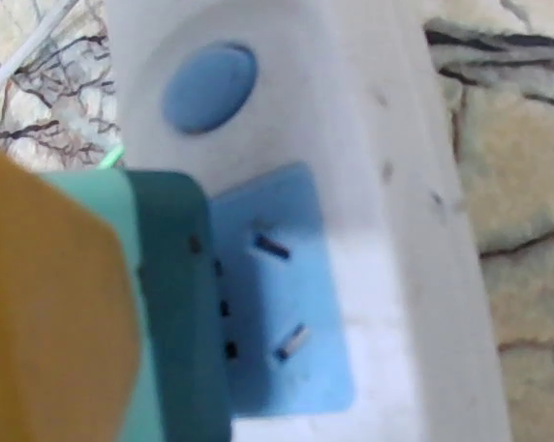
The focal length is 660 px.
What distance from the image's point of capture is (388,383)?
7.9cm

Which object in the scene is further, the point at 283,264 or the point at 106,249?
the point at 283,264

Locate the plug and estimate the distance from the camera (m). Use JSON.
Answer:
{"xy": [175, 328], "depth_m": 0.079}

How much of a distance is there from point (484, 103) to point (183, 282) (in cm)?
8.5

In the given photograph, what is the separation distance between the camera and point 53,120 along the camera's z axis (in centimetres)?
25.7

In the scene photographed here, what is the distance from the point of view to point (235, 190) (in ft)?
0.31

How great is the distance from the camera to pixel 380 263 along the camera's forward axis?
8.1cm

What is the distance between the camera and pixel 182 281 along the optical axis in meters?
0.08

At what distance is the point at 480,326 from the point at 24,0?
1.015ft

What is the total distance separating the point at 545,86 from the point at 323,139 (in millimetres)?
67

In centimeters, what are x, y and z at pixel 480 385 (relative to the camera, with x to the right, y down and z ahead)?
(2.9, 2.3, 8.7)

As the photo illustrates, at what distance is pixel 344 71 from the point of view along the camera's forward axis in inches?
3.36

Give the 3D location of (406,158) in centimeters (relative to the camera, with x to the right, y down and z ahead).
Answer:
(1.8, -0.9, 8.8)

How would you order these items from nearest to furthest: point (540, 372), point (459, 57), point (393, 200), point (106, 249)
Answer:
point (106, 249), point (393, 200), point (540, 372), point (459, 57)

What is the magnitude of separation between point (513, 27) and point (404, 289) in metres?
0.08

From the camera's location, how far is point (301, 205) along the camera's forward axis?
0.09 meters

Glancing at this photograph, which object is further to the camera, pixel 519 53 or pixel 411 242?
pixel 519 53

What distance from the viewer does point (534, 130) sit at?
0.413 ft
